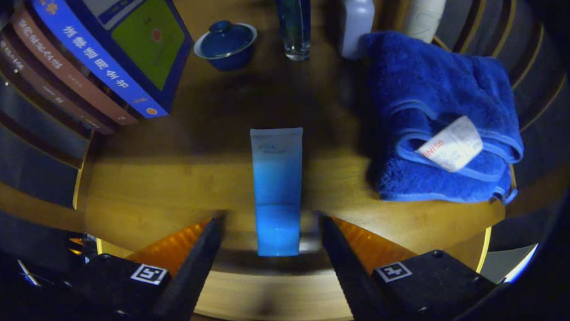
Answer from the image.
[request] Which sits in front relative to the camera, the blue lidded cup seen at 226,45 or the folded blue towel seen at 442,119?
[reply] folded blue towel
[request] Could you estimate how far the wooden countertop seen at 163,171 is from the camera (inches)? Round it. Leave out the unit.
[reply] 8
[request] Camera-to-spot at pixel 327,61 range (inches)? Round it. Leave out the unit.
[reply] 9
[request] Which is at a greater distance from the camera, the blue-and-white squeeze tube seen at 276,190 or the spot at pixel 233,16?
[reply] spot at pixel 233,16
[request] How far do you reckon the folded blue towel seen at 442,119 is from the blue lidded cup seen at 226,45 (inches)? Round it. Leave out the unit.
[reply] 8
[request] Checking: how far is the spot at pixel 282,106 from my camera right now (inches)? Round it. Leave out the unit.
[reply] 8
[request] i need the depth for the spot at pixel 284,207
(in inches) Round it. Leave out the unit.
[reply] 6
[request] I need to know if the spot at pixel 107,106 is closer than 3 inches to the camera.
[reply] No.
